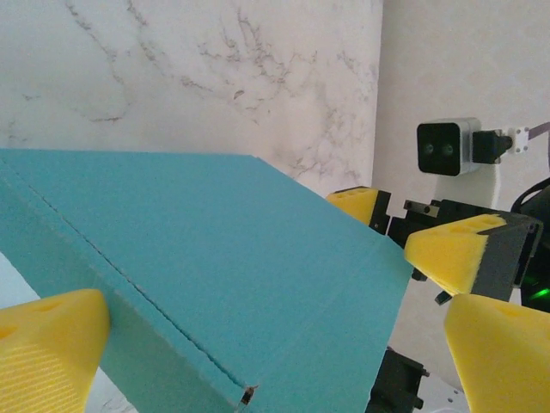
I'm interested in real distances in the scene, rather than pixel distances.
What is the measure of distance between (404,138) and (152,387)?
0.654m

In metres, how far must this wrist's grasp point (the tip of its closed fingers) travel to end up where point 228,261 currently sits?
0.035

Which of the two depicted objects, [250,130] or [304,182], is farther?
[304,182]

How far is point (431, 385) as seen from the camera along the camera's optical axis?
0.444 m

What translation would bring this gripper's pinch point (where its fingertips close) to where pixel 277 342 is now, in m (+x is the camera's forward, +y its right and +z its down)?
(0.001, 0.000, 0.010)

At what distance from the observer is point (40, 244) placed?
113 mm

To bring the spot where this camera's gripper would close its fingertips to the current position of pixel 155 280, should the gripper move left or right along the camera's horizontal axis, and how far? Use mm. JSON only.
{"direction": "left", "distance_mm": 36}

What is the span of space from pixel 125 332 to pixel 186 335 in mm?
21

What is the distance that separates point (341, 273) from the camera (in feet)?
0.506

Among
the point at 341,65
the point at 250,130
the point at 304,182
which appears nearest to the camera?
the point at 250,130

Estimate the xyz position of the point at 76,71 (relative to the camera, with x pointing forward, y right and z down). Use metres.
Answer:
(0.168, -0.099, -0.067)

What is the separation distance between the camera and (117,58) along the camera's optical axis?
7.29 inches

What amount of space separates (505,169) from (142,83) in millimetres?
615

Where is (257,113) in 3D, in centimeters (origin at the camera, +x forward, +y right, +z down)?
(30.5, -1.5, -8.3)

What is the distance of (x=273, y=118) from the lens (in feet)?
1.079

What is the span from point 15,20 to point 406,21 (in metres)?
0.628

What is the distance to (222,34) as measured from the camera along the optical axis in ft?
0.828

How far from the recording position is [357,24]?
485 millimetres

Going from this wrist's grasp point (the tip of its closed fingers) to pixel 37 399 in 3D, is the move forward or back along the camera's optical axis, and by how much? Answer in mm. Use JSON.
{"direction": "back", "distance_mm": 26}

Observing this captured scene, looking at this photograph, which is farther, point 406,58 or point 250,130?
point 406,58

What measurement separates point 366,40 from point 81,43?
1.536 feet

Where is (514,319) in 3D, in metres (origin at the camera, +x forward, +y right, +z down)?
(0.074, 0.054, 0.026)

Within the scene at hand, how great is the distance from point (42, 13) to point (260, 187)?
0.462 feet

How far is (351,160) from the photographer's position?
545mm

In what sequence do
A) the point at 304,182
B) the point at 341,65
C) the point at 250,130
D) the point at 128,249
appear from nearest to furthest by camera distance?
the point at 128,249, the point at 250,130, the point at 304,182, the point at 341,65

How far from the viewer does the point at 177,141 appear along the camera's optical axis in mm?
230

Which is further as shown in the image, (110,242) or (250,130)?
(250,130)
